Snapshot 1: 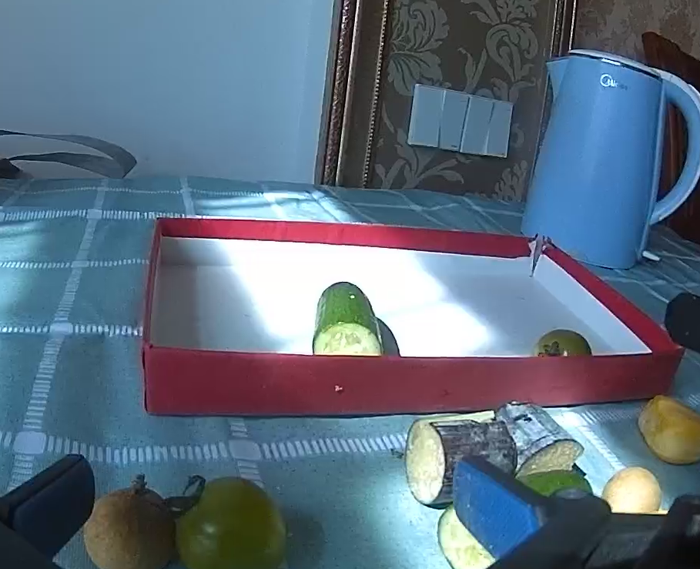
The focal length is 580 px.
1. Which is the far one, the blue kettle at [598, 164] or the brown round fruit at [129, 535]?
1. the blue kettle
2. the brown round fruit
1
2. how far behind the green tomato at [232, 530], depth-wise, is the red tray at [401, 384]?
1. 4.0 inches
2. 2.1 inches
1
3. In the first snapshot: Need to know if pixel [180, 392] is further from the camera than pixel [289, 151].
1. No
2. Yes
1
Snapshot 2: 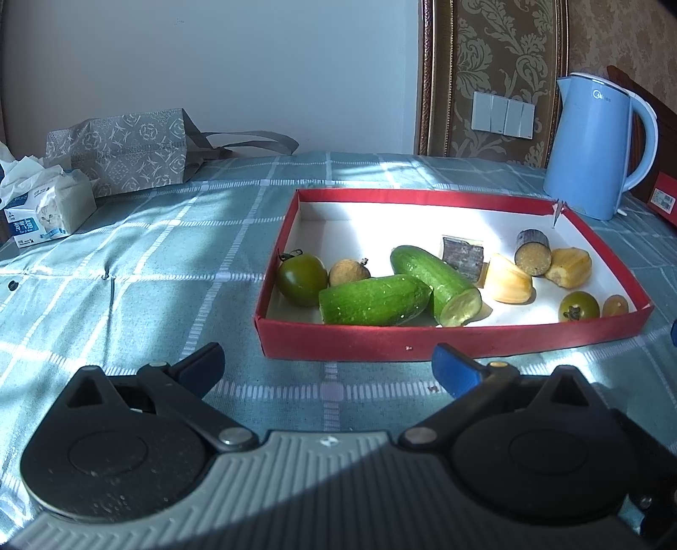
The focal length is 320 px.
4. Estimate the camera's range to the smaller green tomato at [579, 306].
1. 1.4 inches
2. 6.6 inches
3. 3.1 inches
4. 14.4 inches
2
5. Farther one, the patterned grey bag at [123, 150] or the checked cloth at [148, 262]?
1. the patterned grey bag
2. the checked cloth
1
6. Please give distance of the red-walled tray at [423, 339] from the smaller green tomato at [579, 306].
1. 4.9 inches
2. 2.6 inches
1
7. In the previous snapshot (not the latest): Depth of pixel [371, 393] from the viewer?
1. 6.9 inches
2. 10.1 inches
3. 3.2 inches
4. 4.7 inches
2
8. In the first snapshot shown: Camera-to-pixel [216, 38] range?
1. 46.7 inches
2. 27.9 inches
2
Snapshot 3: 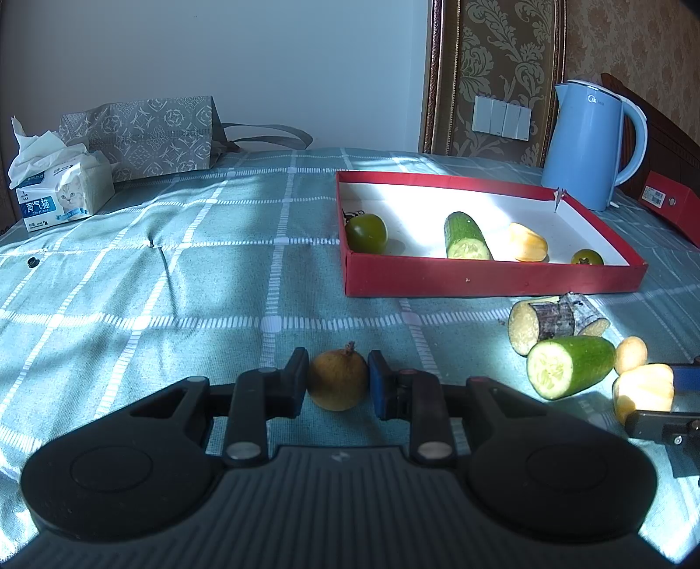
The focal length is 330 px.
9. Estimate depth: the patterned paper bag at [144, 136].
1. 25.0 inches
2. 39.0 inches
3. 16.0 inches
3
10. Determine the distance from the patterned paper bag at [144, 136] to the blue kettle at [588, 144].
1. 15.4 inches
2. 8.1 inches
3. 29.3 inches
3
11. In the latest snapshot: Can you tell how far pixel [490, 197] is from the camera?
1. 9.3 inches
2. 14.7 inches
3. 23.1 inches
2
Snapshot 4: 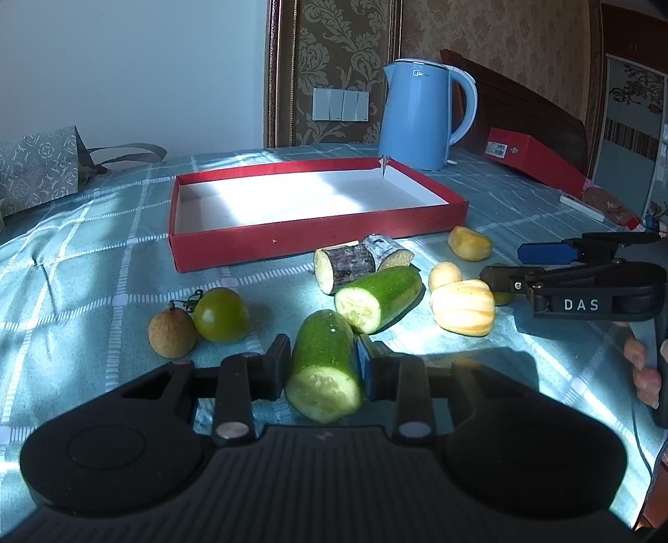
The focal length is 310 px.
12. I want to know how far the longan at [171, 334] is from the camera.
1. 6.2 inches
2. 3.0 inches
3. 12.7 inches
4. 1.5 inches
1
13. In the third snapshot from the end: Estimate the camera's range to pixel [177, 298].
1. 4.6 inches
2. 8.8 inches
2
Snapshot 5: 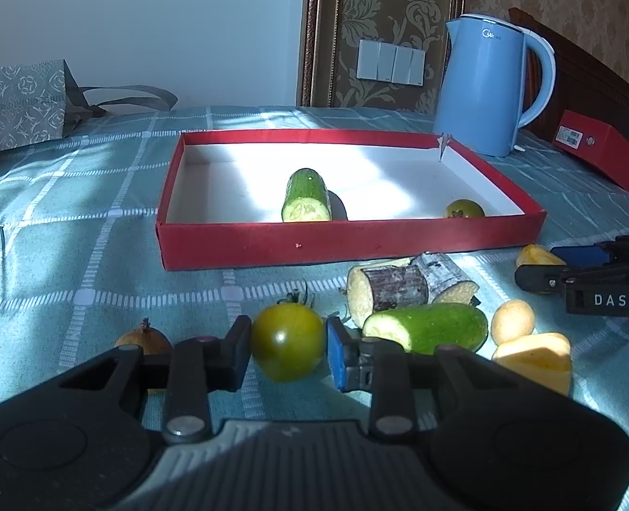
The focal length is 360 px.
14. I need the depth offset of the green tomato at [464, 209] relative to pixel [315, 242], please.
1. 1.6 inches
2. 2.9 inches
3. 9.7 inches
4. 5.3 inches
1
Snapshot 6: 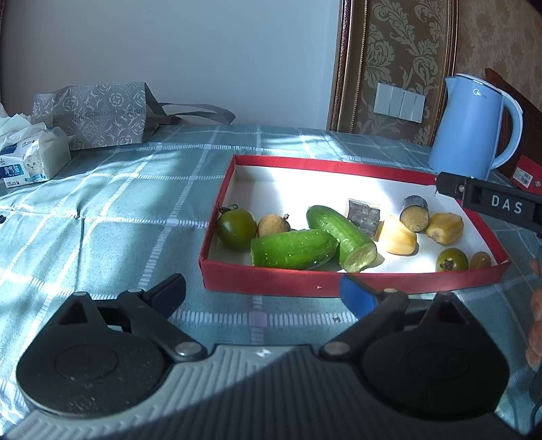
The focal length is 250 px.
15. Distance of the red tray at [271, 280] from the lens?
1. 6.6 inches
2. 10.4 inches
1
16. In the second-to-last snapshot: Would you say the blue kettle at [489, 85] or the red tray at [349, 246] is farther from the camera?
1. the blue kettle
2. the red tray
1
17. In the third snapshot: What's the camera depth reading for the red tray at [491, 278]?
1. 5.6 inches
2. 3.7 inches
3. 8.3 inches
3
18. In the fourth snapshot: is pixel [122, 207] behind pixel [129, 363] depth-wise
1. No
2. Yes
2
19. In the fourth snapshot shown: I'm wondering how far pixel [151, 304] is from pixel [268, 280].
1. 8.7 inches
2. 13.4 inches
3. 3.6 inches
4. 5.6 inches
3
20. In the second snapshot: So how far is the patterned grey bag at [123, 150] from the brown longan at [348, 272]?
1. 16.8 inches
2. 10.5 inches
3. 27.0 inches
1
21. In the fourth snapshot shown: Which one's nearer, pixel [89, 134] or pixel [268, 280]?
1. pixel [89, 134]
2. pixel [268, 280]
2
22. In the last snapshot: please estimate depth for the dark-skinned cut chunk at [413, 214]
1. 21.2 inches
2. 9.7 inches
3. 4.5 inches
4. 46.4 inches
2
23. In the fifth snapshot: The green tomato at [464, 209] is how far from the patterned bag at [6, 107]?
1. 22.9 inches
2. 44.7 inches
1
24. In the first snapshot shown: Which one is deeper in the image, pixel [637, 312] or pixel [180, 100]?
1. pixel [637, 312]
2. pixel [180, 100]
2
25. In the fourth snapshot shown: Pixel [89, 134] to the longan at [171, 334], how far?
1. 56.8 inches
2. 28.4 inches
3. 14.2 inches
2
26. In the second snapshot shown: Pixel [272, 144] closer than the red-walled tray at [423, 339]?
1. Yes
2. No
2
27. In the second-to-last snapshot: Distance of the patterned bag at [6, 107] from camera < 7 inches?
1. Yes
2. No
2
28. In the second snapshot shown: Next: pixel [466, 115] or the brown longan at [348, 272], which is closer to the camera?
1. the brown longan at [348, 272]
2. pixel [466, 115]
1
